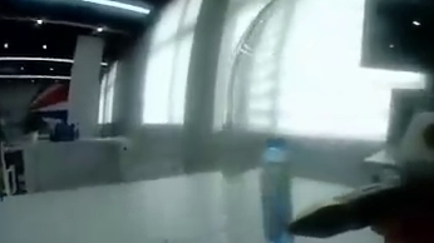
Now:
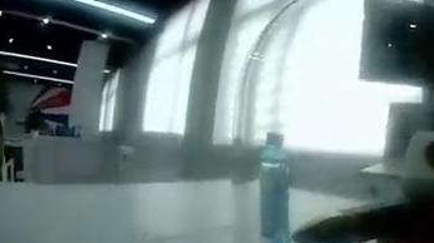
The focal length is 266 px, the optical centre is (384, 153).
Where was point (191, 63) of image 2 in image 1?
[188, 51]
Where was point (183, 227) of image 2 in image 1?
[187, 231]
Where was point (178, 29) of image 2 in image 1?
[174, 17]
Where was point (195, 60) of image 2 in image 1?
[192, 48]
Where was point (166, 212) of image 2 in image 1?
[168, 214]
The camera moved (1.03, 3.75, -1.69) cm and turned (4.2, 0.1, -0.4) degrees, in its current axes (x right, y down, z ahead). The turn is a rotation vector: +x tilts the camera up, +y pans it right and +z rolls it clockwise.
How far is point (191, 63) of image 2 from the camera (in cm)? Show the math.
In image 1: (188, 51)
Lens distortion: too large to triangulate
Depth by eye ≈ 218.5 cm
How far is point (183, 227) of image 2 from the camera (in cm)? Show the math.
In image 1: (187, 231)
Lens distortion: too large to triangulate
Depth by eye ≈ 46.0 cm
